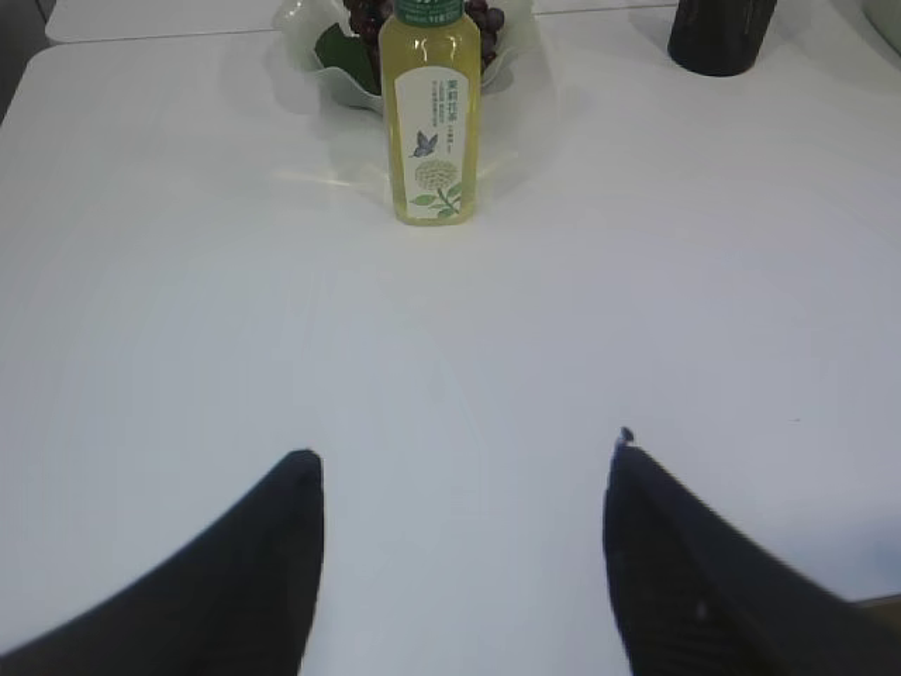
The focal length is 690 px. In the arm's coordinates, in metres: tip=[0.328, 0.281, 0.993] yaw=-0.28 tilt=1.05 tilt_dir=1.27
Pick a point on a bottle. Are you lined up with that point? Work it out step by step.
Bottle: pixel (432, 121)
Spot straight below the gripper: below the picture
Gap right in the picture ≈ -0.012 m
Gap up in the picture ≈ 0.313 m
Picture right, in the arm's axes = (cos(yaw), sin(yaw)) = (cos(-0.28), sin(-0.28)) = (0.961, -0.276)
Picture up, in the arm's axes = (-sin(yaw), cos(yaw)) = (0.276, 0.961)
Move = gap right * picture right + gap up * picture up = -0.012 * (0.961, -0.276) + 0.313 * (0.276, 0.961) = (0.075, 0.304) m
New position = tip + move = (0.328, 0.281) + (0.075, 0.304) = (0.403, 0.585) m
Distance to move = sqrt(0.075^2 + 0.304^2) = 0.313 m
Lined up (within 0.02 m)? 0.313 >= 0.02, so no
